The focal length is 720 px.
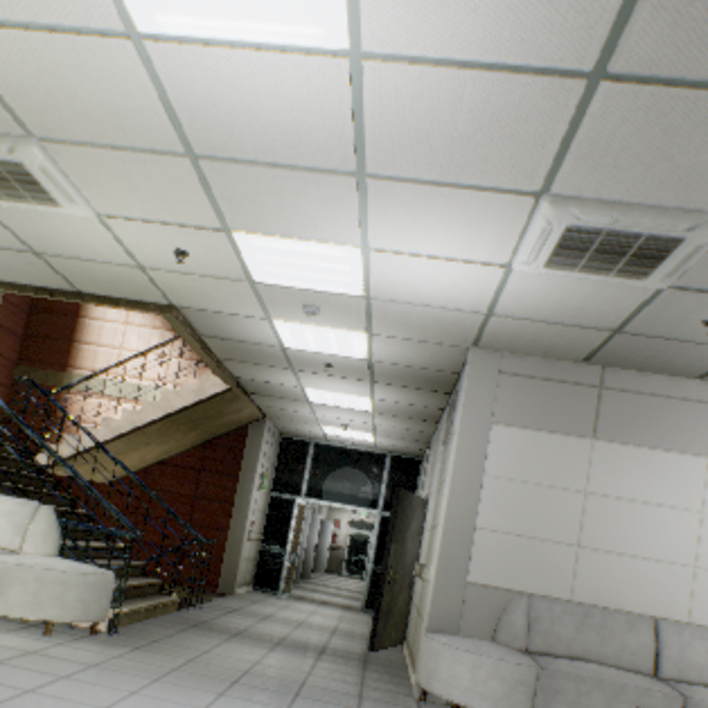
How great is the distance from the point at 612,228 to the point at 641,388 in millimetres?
3046

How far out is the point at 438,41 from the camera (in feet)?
10.4

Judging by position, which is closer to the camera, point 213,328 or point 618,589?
point 618,589

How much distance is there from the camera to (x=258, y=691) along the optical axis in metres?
5.23

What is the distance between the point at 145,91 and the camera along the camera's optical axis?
12.5 ft

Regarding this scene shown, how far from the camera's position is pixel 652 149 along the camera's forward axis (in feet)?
12.1

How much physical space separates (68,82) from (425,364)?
4885 millimetres

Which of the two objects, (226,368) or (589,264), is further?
(226,368)

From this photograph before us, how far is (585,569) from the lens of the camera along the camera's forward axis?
650 cm

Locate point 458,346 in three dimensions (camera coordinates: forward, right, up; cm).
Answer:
(714, 98, 3)

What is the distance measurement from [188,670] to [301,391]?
534 cm

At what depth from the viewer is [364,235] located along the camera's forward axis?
508 cm

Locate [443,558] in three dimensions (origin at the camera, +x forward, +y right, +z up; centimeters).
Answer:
(653, 80, -190)

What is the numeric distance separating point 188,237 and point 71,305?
929 centimetres

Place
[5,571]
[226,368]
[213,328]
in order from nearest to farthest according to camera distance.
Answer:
[5,571], [213,328], [226,368]

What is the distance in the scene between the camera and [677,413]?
6864mm

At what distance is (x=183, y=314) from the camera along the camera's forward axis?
757 cm

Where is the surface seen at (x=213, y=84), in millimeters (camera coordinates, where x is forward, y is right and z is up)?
(3672, -702, 1274)

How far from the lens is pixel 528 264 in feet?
16.3

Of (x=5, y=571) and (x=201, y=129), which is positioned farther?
(x=5, y=571)

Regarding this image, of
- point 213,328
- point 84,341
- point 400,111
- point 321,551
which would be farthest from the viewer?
point 321,551

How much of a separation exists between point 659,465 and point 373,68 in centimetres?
485

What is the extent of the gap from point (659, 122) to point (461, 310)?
281cm
